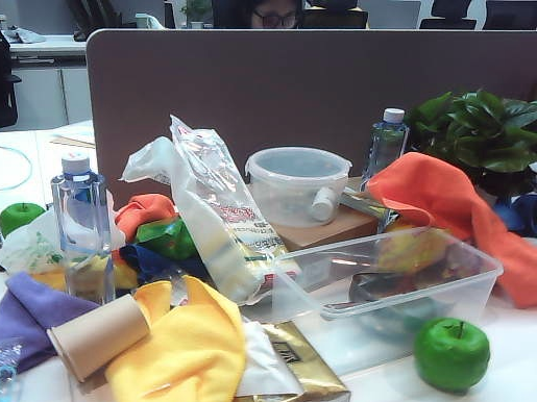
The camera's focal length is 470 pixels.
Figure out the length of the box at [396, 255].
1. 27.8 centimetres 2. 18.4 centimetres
1

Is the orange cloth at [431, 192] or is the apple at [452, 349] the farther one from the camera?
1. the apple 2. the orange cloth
2

